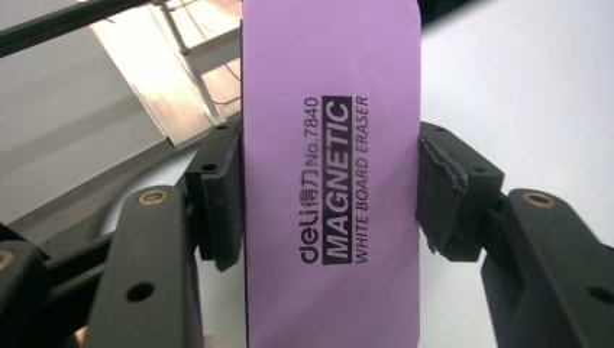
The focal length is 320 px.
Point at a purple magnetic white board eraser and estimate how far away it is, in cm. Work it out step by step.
Pixel: (330, 50)
Endpoints: (245, 174), (416, 174)
Span in the image = 416 - 245 = 171 px
Physical span ≈ 5.4 cm
Depth = focal length × physical span / span in the image = 320 × 5.4 / 171 = 10.1 cm
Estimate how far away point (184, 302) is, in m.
0.051
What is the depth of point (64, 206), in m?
1.444
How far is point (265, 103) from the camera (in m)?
0.093
